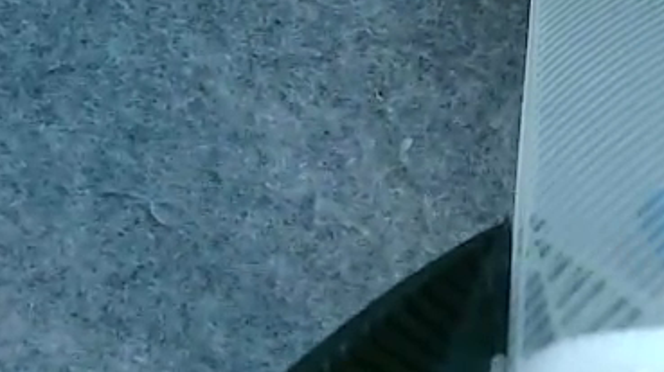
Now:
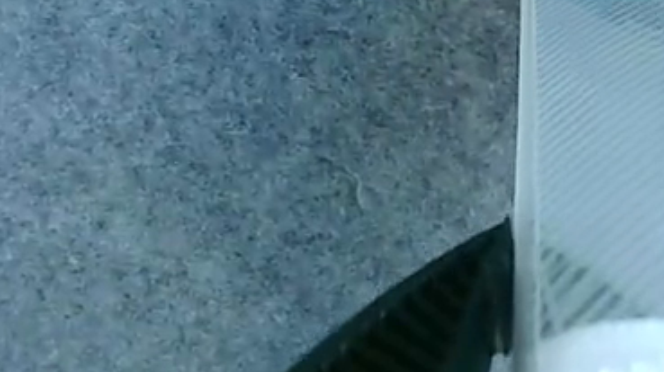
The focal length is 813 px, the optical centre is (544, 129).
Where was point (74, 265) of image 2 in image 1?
out of view
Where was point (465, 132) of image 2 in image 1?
[223, 103]
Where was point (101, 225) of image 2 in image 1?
out of view
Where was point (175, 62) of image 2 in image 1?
out of view
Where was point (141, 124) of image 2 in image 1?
out of view
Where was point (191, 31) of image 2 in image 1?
out of view
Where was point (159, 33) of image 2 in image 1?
out of view
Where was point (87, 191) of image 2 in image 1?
out of view
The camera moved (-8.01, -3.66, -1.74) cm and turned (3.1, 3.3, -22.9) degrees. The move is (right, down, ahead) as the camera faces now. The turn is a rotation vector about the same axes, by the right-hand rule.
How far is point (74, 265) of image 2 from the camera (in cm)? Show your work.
In image 1: out of view, so can't triangulate
Estimated depth ≈ 25.8 cm
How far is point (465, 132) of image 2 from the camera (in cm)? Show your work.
In image 1: (223, 103)
Lens distortion: small
With the camera's turn undone = (223, 103) rotated by (-3.1, -3.3, 22.9) degrees = (198, 11)
Disparity in x = 198 − 465 = -267 px
Pixels from centre = 198 − 544 = -346 px
Depth = (focal length × move right − pixels from centre × move ahead) / disparity = (813 × (-8.01) − (-346) × (-1.74)) / (-267) = (-6512.13 − 602.04) / (-267) = -7114.17 / (-267) = 26.6 cm
